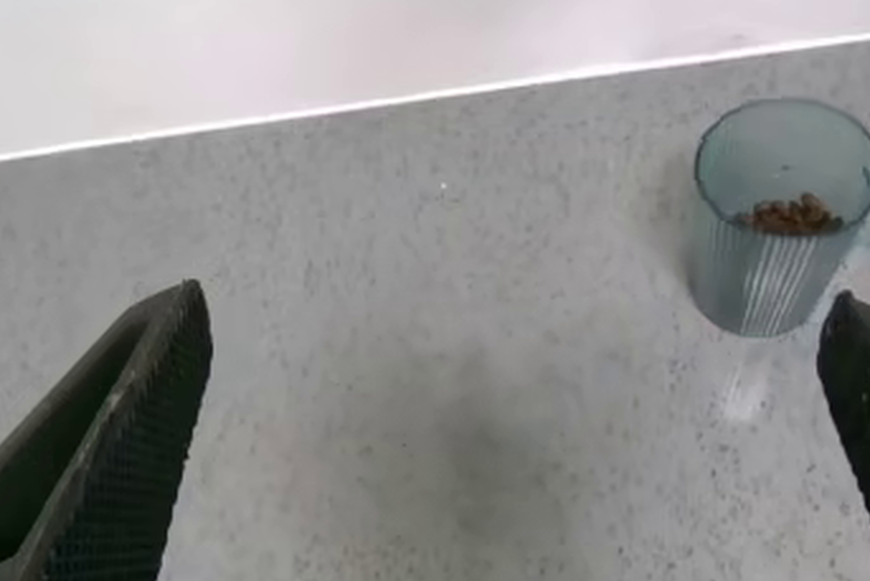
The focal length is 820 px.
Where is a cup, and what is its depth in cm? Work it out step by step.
Location: (787, 148)
Edge pixels: (691, 285), (863, 127)
Span in pixels = √((863 − 691)² + (285 − 127)²) = 234 px
Actual span ≈ 11.3 cm
Distance from the camera = focal length × actual span / span in pixels = 820 × 11.3 / 234 = 39.6 cm
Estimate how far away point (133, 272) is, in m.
0.562
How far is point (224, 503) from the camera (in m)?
0.470
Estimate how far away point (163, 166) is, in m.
0.605
